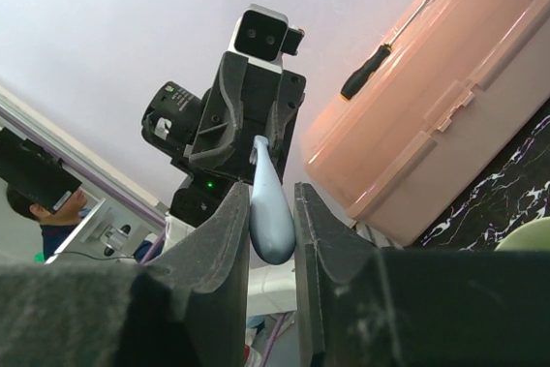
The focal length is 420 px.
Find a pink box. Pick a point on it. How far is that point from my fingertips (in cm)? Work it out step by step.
Where the fingertips would meet: at (258, 188), depth ~ 14.9 cm
Pink box: at (401, 143), depth ~ 59.4 cm
Forward = object depth - fingertip depth = 59.4 - 14.9 = 44.5 cm
Right of the fingertips ~ 17.9 cm
Down from the fingertips ~ -1.1 cm
Straight-line distance = sqrt(forward**2 + right**2 + down**2) = sqrt(44.5**2 + 17.9**2 + (-1.1)**2) = 48.0 cm
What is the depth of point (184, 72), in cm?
78.0
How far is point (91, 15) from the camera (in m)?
0.76
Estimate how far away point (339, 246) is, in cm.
8.8
